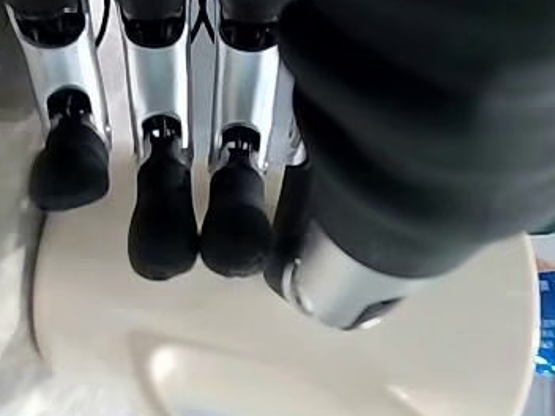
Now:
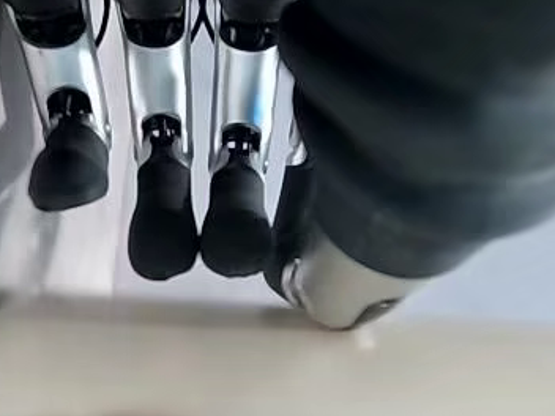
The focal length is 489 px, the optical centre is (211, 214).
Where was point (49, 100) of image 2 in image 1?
on the gripper
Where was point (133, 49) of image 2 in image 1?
on the gripper
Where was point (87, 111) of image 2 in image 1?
on the gripper
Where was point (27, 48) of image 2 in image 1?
on the gripper
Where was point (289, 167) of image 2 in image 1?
on the gripper
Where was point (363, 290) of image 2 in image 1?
on the gripper
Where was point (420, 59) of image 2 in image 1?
on the gripper
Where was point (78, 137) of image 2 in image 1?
on the gripper
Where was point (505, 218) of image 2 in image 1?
on the gripper
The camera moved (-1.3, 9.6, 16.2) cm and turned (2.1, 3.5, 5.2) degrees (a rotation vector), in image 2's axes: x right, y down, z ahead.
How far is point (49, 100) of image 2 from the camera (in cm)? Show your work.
Same point in image 1: it moves with the camera, so can't triangulate
Estimated depth ≈ 12.8 cm
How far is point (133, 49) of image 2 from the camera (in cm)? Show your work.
Same point in image 1: it moves with the camera, so can't triangulate
Estimated depth ≈ 13.5 cm
